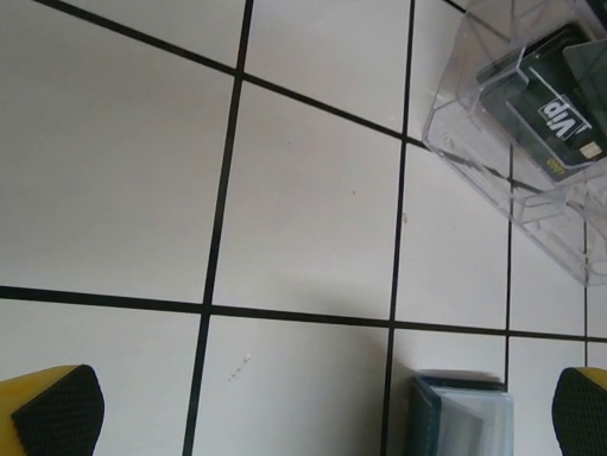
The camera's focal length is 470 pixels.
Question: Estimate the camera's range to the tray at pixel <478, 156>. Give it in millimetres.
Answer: About 288 mm.

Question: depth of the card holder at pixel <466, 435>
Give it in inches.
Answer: The camera is 9.3 in from the card holder at pixel <466, 435>.

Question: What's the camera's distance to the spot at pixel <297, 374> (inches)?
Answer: It's about 8.1 in away.

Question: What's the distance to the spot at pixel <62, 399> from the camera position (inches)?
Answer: I'd say 3.3 in.

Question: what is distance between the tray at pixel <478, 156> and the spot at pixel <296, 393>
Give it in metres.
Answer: That's roughly 0.182 m.

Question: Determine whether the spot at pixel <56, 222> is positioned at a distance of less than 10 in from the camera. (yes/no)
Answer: yes

